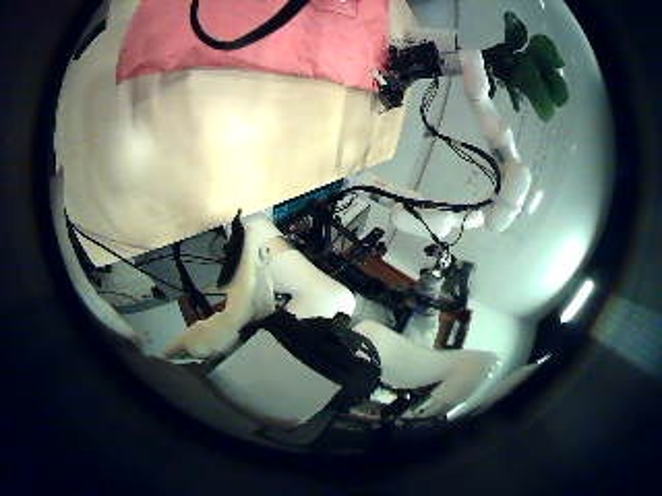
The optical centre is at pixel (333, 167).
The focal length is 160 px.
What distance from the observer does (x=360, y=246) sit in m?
0.382

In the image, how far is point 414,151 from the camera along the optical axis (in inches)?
47.79

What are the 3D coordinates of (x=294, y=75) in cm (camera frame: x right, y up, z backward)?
(-7.4, 17.6, -26.8)

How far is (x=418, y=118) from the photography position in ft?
3.695

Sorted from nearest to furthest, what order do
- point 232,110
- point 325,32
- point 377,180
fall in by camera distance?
1. point 232,110
2. point 325,32
3. point 377,180

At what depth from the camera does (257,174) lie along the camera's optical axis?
0.294 metres

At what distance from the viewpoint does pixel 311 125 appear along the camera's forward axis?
0.349 meters

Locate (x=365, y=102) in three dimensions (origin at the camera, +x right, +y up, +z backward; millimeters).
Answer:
(101, 208, -472)

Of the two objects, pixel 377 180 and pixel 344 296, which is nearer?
pixel 344 296

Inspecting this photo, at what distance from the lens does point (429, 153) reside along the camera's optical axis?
1.139 meters

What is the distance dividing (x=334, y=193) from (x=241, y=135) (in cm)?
45.9

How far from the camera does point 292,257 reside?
25.8 cm

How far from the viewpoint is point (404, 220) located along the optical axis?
457mm

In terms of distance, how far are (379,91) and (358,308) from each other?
0.898m

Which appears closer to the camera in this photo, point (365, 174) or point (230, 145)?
point (230, 145)

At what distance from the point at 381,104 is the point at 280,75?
423mm

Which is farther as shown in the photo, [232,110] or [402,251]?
[402,251]

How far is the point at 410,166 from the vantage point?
126.6 centimetres

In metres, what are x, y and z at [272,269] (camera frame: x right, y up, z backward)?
(-0.108, -0.180, -0.233)

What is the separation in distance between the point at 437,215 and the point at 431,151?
0.895 meters

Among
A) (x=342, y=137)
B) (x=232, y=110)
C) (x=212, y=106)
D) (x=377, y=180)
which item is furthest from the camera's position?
(x=377, y=180)

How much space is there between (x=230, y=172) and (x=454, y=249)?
1.674 m

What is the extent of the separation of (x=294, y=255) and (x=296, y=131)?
25.1cm
